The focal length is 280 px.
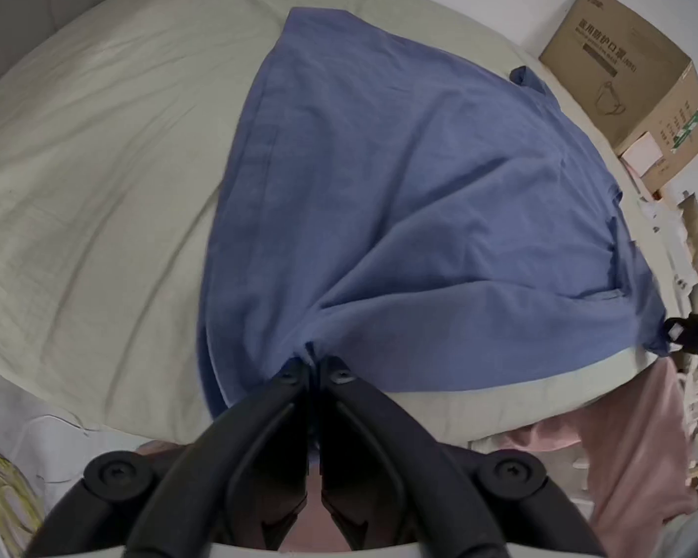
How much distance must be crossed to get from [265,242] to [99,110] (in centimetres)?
19.8

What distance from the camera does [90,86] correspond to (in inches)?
5.67

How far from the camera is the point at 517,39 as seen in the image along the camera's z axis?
2.454 feet

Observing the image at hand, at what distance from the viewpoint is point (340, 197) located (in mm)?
176

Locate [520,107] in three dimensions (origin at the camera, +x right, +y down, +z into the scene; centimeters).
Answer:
(27.6, -24.9, 33.1)

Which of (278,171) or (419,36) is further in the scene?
(419,36)

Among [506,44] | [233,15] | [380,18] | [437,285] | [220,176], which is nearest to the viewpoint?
[220,176]

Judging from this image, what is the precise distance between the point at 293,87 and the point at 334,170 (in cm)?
10.0

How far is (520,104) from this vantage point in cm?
33.7

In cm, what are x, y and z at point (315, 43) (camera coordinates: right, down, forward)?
(-3.0, -26.1, 23.7)

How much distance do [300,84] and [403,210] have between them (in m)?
0.147

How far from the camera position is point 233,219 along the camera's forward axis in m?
0.150

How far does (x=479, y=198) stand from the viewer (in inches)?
8.54

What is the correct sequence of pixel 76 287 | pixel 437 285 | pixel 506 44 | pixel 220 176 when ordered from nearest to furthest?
1. pixel 76 287
2. pixel 220 176
3. pixel 437 285
4. pixel 506 44

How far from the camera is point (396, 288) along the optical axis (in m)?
0.165

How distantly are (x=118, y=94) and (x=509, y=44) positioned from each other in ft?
3.833

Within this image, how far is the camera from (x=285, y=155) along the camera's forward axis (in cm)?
17.5

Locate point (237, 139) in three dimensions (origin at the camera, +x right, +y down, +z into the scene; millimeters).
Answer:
(-76, -97, 167)

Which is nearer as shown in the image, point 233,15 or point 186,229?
point 186,229

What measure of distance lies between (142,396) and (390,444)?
0.393 feet

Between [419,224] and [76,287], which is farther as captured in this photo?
[419,224]

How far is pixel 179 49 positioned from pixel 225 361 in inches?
12.34

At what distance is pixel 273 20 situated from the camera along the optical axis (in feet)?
0.841
